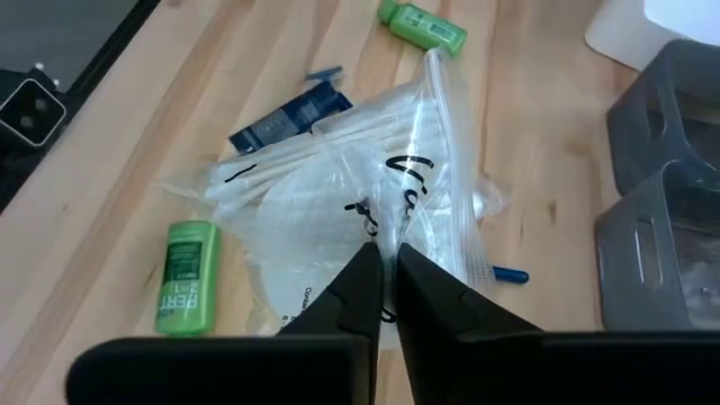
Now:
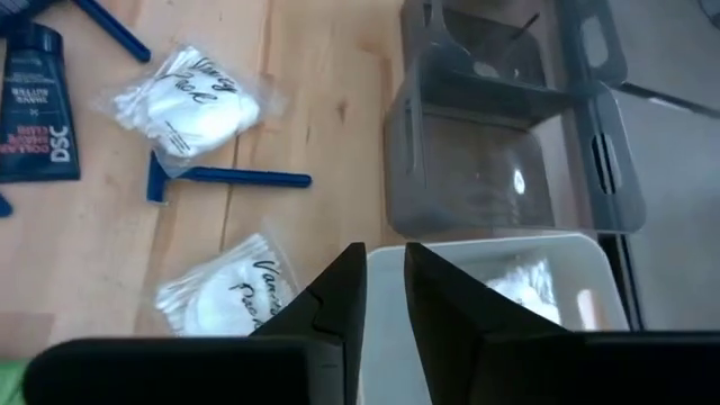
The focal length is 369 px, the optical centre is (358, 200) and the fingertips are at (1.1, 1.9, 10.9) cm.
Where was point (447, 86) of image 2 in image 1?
[673, 196]
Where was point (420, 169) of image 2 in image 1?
[669, 286]
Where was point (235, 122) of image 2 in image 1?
[471, 214]
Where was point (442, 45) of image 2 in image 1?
[683, 161]
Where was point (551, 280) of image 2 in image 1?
out of view
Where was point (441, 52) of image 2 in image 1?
[680, 167]
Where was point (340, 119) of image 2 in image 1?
[551, 219]
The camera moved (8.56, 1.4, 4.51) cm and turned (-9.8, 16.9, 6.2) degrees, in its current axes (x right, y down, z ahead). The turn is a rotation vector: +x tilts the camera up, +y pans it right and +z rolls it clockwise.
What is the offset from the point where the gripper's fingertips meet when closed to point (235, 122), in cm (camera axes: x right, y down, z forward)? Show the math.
Match in image 1: (471, 214)
Lens distortion: small
Corrected for the turn = (471, 214) rotated by (9.8, -16.9, -6.2) degrees = (357, 145)
Parallax in x = 357 − 235 = 122 px
Pixels from centre = 357 − 358 = -1 px
Depth = (focal length × move right − pixels from centre × move ahead) ÷ parallax = (369 × 8.56 − (-1) × 4.51) ÷ 122 = (3158.64 − (-4.51)) ÷ 122 = 3163.15 ÷ 122 = 25.9 cm
Right of the camera = (x − centre x) × depth ÷ focal length = (235 − 358) × 25.9 ÷ 369 = -8.6 cm
Down from the camera = (y − centre y) × depth ÷ focal length = (122 − 200) × 25.9 ÷ 369 = -5.5 cm
Offset = (right, down, depth) − fingertips = (-8.6, -5.5, 25.9) − (1.1, 1.9, 10.9) = (-9.7, -7.4, 15.0) cm
Would the fingertips close on that exact spot? no
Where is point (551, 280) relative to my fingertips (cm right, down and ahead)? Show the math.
Match in image 1: out of view, so can't triangulate
Estimated depth ≈ 28.1 cm
Right of the camera ≈ 14.9 cm
Down from the camera ≈ 6.1 cm
Offset = (right, down, depth) − fingertips = (14.9, 6.1, 28.1) − (1.1, 1.9, 10.9) = (13.8, 4.2, 17.2) cm
Would the fingertips close on that exact spot? no
